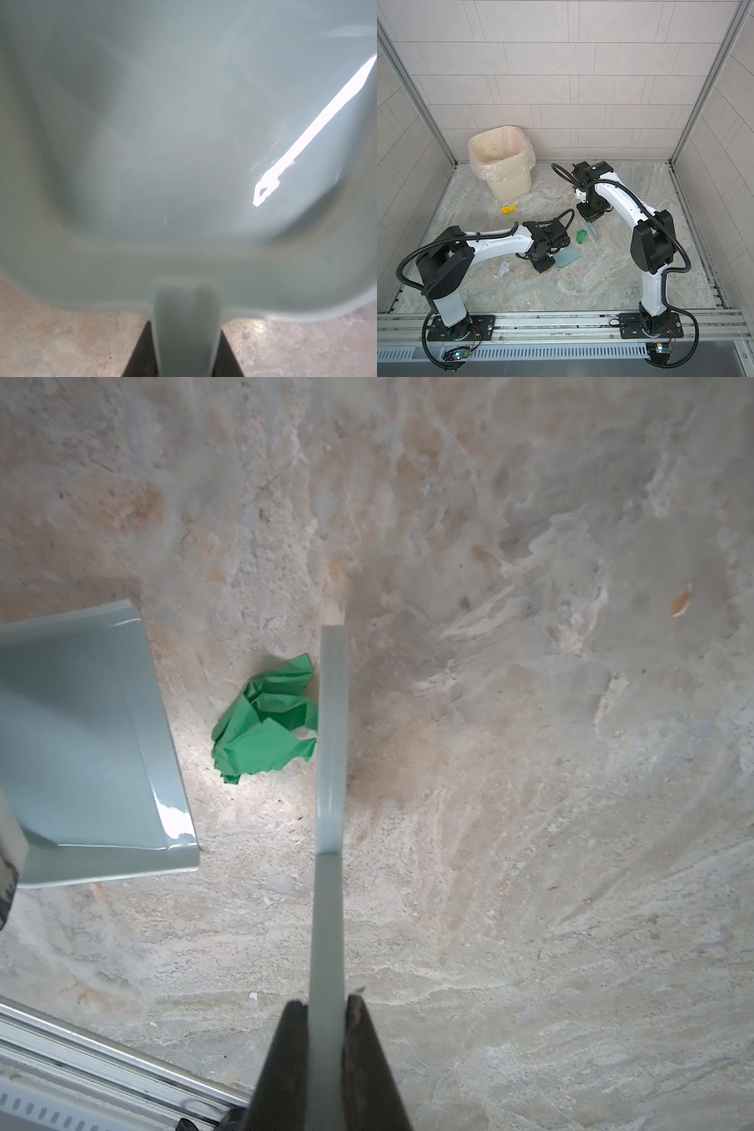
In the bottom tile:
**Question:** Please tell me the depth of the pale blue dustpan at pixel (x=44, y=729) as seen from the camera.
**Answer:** 18.9 centimetres

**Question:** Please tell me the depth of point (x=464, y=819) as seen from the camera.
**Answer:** 23.1 centimetres

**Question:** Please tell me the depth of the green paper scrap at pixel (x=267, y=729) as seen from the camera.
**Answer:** 18.2 centimetres

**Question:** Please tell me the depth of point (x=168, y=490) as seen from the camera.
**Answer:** 16.2 centimetres

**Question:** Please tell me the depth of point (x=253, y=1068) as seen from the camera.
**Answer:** 29.8 centimetres

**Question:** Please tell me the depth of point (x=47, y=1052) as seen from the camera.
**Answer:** 27.4 centimetres

